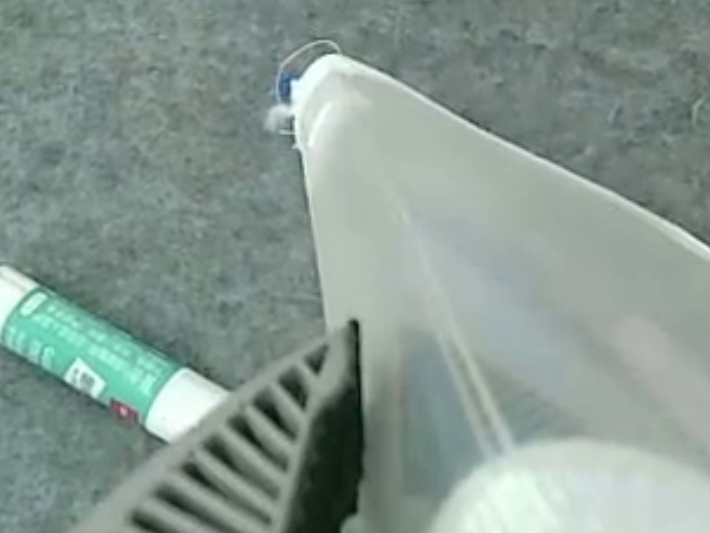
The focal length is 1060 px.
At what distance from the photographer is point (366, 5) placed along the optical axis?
1.261ft

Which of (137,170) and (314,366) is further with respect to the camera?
(137,170)

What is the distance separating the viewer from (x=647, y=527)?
0.095 meters

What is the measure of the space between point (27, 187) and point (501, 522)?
0.281 meters

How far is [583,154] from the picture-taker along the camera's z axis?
36.4cm

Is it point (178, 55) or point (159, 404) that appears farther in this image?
point (178, 55)

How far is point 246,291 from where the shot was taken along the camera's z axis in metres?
0.340

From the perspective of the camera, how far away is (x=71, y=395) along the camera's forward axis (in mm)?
326

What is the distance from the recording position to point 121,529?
0.103 metres

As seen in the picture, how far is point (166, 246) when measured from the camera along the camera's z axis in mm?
345

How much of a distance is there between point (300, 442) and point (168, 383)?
0.201m

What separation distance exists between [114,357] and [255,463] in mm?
211

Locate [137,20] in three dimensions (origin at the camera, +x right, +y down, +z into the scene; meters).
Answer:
(-0.074, -0.085, 0.378)

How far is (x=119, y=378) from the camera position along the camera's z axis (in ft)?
1.034

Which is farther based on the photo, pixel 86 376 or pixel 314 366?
pixel 86 376

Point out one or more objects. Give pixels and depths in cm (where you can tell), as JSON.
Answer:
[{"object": "green-and-white glue stick", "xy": [90, 352], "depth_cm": 31.8}, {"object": "translucent white pouch", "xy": [630, 352]}]

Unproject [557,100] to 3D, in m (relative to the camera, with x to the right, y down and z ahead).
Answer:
(0.072, -0.059, 0.372)

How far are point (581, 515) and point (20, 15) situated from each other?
32.9cm
